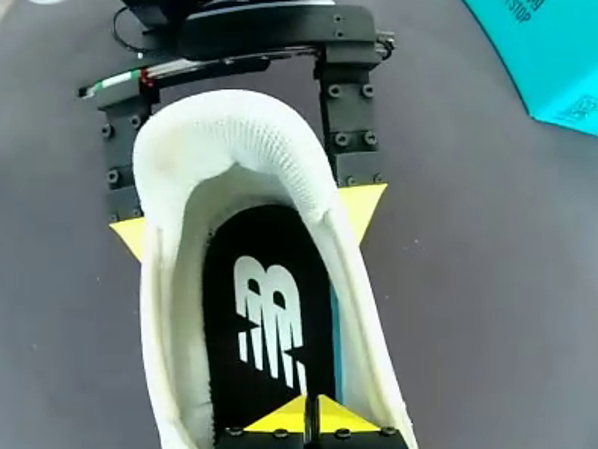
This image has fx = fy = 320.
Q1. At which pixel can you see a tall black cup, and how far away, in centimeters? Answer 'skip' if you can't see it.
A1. skip

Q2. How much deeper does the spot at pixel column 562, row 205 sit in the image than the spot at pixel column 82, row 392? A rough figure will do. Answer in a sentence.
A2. Along the optical axis, the spot at pixel column 562, row 205 lies beyond the spot at pixel column 82, row 392 by 5 cm.

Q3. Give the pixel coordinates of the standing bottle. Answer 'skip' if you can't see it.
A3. skip

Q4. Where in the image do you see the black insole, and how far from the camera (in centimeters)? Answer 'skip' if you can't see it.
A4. column 263, row 308, 12 cm

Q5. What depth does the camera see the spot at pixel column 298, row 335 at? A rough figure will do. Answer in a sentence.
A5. The distance from the camera to the spot at pixel column 298, row 335 comes out to 12 cm.

